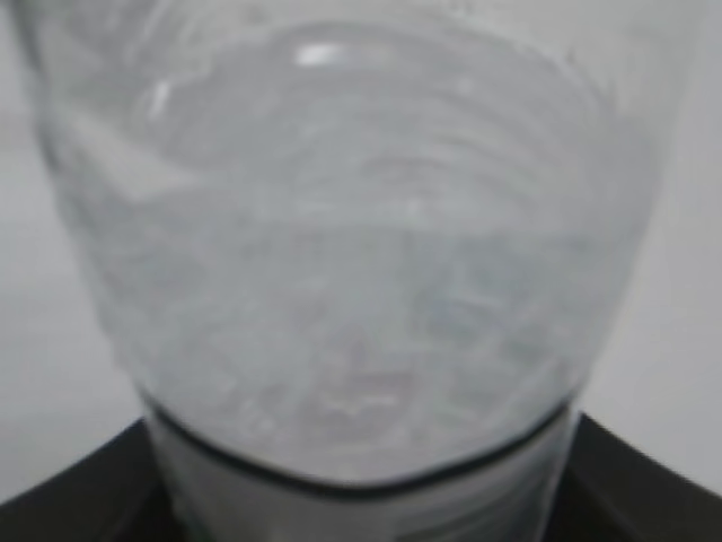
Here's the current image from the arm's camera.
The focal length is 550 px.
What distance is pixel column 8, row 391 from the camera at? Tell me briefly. Close to 28.8 cm.
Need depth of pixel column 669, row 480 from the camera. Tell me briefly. Somewhere near 7.1 cm.
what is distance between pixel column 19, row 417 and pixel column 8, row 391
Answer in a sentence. The distance is about 1.5 cm.
